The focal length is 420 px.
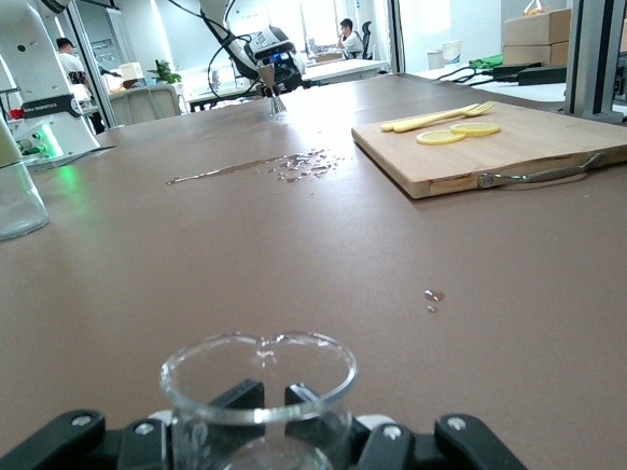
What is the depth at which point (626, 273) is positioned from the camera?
233mm

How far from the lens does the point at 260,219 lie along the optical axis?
412mm

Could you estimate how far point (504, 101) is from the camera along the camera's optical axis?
29.93 inches

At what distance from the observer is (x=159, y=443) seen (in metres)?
0.11

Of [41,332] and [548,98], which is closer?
[41,332]

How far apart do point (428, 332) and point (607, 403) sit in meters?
0.08

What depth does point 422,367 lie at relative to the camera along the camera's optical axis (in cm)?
19.3

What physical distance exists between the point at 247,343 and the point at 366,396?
75 mm

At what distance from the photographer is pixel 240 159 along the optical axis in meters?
0.69

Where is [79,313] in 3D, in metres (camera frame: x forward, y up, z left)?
(0.297, -0.057, 0.170)

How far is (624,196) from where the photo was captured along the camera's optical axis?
321 mm

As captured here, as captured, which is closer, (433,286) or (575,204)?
(433,286)

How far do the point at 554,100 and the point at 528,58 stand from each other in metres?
0.45

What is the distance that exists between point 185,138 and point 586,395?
1.01 m

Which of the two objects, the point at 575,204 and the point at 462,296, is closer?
the point at 462,296

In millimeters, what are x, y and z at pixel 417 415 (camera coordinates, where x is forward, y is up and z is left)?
(168, -73, -42)

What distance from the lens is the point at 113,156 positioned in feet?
3.13

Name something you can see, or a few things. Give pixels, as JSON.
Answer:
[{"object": "beaker", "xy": [259, 396]}]
